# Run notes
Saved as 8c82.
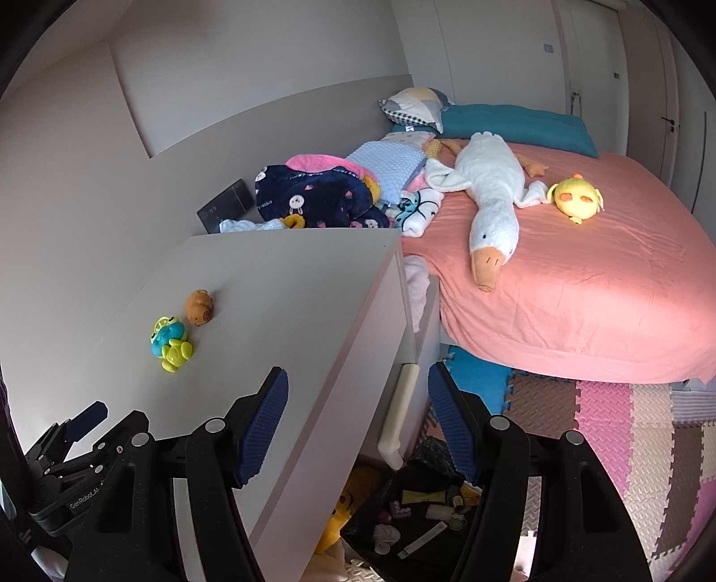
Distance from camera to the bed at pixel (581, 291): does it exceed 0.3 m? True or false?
True.

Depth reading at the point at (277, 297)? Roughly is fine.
The camera is 0.31 m from the point at (277, 297).

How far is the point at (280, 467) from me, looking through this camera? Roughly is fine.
I'd say 0.17 m.

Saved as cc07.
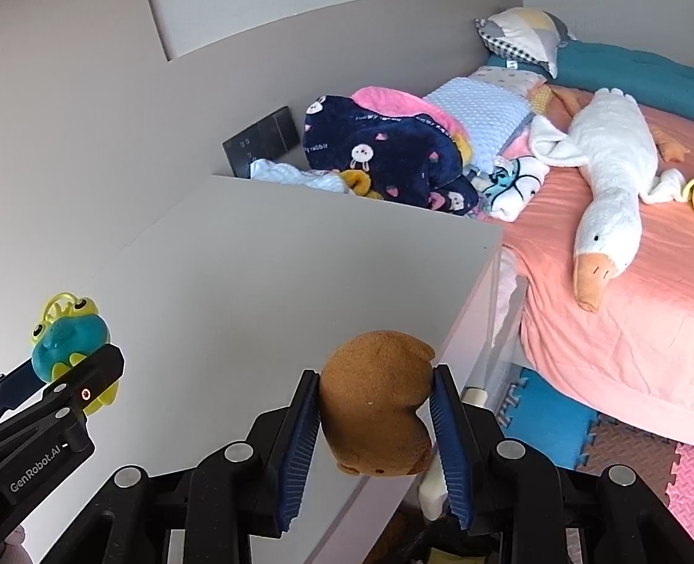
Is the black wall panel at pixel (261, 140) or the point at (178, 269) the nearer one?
The point at (178, 269) is nearer the lens.

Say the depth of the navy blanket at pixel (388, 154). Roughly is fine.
Depth: 0.59 m.

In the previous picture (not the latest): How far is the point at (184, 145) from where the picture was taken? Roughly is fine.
Its depth is about 0.47 m.

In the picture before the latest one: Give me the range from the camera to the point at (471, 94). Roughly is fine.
Maybe 1.92 m.

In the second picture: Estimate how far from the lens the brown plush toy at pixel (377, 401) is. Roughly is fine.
Estimated at 0.10 m.

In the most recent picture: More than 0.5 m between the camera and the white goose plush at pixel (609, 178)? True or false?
True.

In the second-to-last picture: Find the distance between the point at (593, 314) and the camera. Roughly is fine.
I'd estimate 0.56 m.

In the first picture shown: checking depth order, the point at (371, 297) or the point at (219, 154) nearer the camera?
It looks like the point at (371, 297) is nearer.

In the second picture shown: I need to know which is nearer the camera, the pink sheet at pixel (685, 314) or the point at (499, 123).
The pink sheet at pixel (685, 314) is in front.

